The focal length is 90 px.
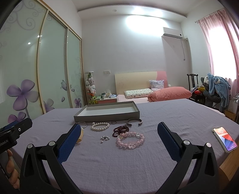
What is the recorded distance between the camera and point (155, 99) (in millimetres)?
1328

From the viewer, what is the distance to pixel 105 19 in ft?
6.874

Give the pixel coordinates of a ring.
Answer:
(114,122)

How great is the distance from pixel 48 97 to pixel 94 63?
5.458 feet

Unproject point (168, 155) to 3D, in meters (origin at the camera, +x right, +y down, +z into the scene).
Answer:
(0.122, 0.146, 0.173)

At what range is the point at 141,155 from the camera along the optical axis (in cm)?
19.6

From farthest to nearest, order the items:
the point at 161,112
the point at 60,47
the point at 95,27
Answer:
the point at 95,27
the point at 60,47
the point at 161,112

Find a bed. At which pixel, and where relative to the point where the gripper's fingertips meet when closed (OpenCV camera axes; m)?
(157,93), offset (0.583, -0.091, 1.221)

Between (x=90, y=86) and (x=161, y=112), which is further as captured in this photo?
(x=90, y=86)

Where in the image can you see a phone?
(225, 138)

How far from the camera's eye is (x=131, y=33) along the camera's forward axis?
2.198 meters

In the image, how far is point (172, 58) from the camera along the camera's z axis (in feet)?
7.635

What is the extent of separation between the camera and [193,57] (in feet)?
6.820

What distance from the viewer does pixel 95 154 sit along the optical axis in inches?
8.21

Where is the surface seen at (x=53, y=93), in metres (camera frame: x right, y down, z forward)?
(-1.006, -0.051, 1.156)

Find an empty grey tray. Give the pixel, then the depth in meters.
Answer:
(107,116), 0.410 meters

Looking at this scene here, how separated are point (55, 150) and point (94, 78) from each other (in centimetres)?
251.7

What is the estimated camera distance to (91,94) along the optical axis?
90.95 inches

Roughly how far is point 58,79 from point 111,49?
1645mm

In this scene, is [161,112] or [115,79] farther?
[115,79]

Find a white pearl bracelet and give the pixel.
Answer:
(99, 126)

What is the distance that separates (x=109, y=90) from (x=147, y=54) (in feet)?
4.838

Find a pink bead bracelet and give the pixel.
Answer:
(130, 140)
